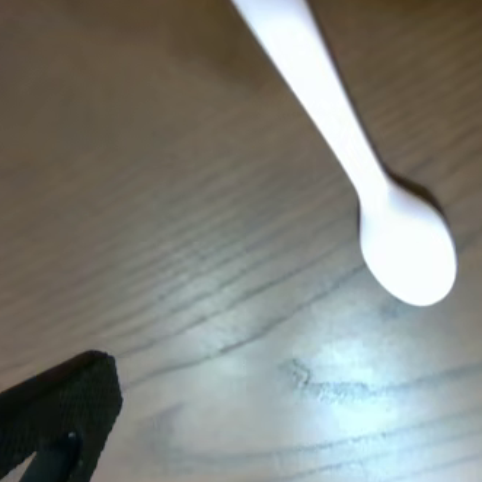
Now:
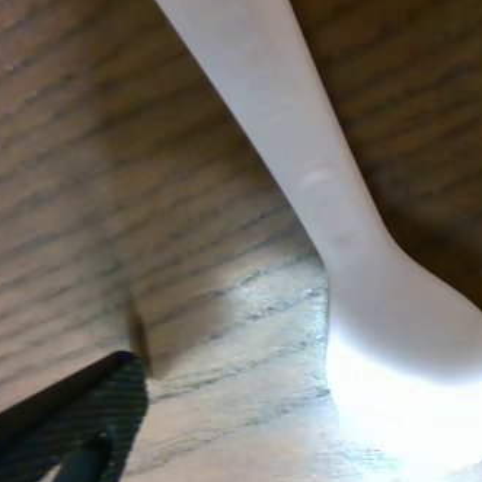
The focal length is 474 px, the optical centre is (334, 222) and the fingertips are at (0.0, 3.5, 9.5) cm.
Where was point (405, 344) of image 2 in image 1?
[399, 224]
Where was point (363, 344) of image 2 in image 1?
[379, 227]
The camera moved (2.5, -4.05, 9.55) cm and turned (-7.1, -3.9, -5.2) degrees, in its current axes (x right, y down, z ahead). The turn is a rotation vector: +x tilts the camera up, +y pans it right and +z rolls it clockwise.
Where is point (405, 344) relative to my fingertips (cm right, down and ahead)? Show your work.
Match in image 1: (399, 224)
Lens distortion: small
Corrected for the turn = (399, 224) rotated by (7.1, 3.9, 5.2) degrees = (435, 172)
Disparity in y = 172 - 344 = -172 px
Pixels from centre = 172 - 222 = -50 px
Depth = (focal length * move down - pixels from centre * move ahead) / disparity = (474 * (-4.05) - (-50) * 9.55) / (-172) = (-1919.7 - (-477.5)) / (-172) = -1442.2 / (-172) = 8.4 cm
Right of the camera = (x - centre x) * depth / focal length = (405 - 334) * 8.4 / 474 = 1.3 cm
Down from the camera = (y - centre y) * depth / focal length = (344 - 222) * 8.4 / 474 = 2.2 cm
From the fingertips = (right, down, depth) - fingertips = (1.3, 2.2, 8.4) - (0.0, 3.5, 9.5) = (1.3, -1.3, -1.1) cm
Is that point where the fingertips would close? maybe
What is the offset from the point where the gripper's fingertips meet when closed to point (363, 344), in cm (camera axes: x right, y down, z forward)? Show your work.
Match in image 1: (379, 227)
Lens distortion: small
Corrected for the turn = (379, 227) rotated by (7.1, 3.9, 5.2) degrees = (414, 173)
Disparity in y = 173 - 344 = -171 px
Pixels from centre = 173 - 222 = -49 px
Depth = (focal length * move down - pixels from centre * move ahead) / disparity = (474 * (-4.05) - (-49) * 9.55) / (-171) = (-1919.7 - (-467.95)) / (-171) = -1451.75 / (-171) = 8.5 cm
Right of the camera = (x - centre x) * depth / focal length = (363 - 334) * 8.5 / 474 = 0.5 cm
Down from the camera = (y - centre y) * depth / focal length = (344 - 222) * 8.5 / 474 = 2.2 cm
From the fingertips = (right, down, depth) - fingertips = (0.5, 2.2, 8.5) - (0.0, 3.5, 9.5) = (0.5, -1.3, -1.0) cm
Is that point where the fingertips would close? maybe
